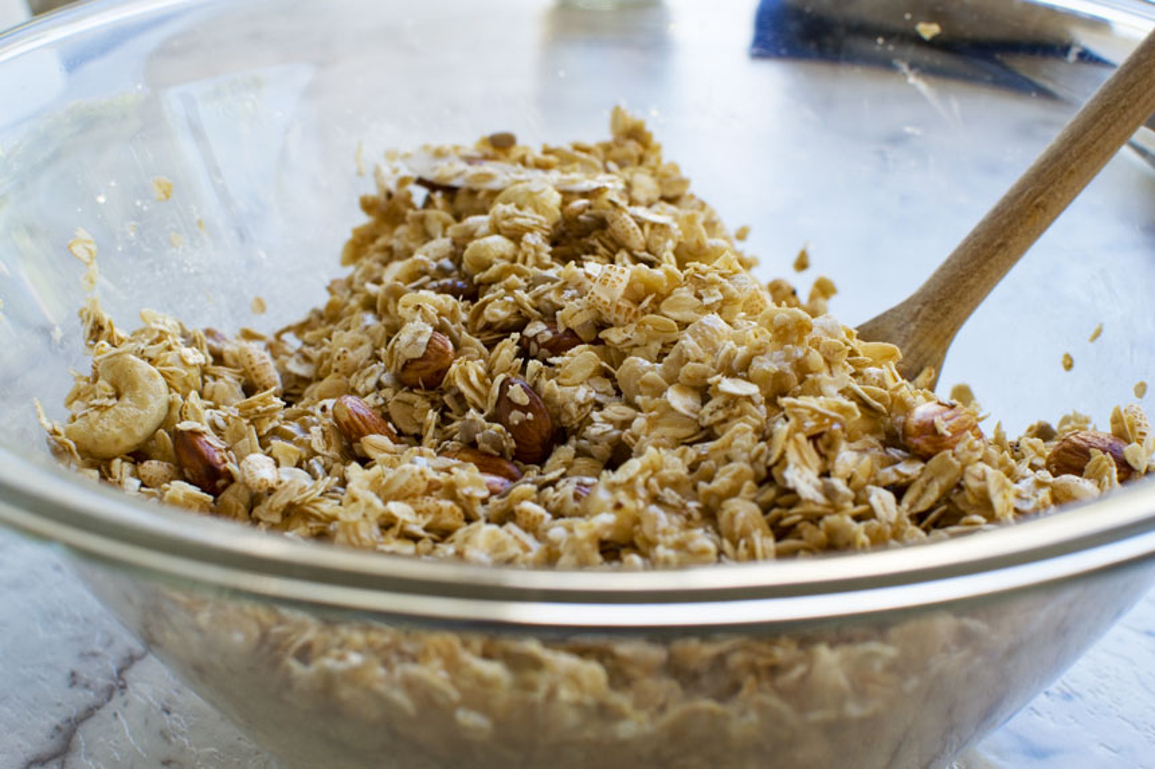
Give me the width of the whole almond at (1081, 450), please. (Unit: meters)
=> 0.011 m
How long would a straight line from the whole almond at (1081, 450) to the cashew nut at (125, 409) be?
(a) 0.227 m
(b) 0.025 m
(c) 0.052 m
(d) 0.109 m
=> (a)
